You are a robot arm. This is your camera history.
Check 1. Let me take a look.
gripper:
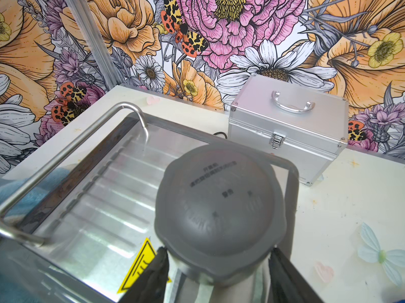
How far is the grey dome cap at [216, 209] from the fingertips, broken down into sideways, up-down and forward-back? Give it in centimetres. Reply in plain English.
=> That's 0.2 centimeters left, 2.7 centimeters up and 0.5 centimeters forward.
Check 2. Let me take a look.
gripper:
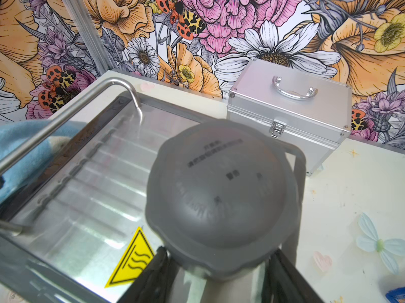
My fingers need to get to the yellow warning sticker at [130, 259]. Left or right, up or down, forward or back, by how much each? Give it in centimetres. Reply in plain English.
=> That's 5.6 centimeters left, 1.1 centimeters down and 0.5 centimeters forward.
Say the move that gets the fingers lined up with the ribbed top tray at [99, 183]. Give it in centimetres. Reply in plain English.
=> Jog 9.4 centimeters left and 1.3 centimeters up.
